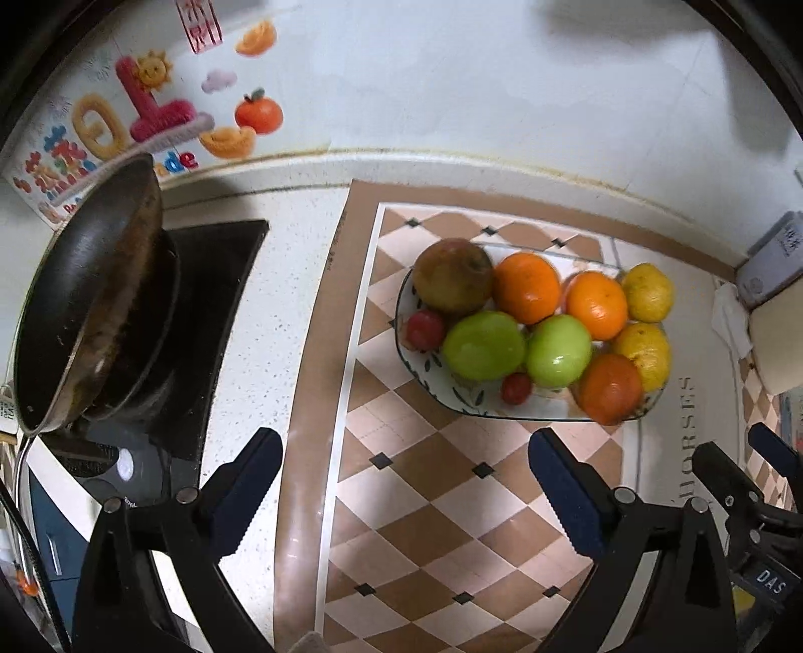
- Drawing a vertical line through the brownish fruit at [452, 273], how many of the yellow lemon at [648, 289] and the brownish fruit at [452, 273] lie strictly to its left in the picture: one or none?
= none
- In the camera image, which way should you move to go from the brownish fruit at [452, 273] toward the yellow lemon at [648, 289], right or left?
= right
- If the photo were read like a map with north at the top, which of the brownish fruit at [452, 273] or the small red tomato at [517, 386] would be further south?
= the small red tomato
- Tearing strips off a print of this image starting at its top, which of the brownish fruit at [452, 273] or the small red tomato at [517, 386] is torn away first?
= the brownish fruit
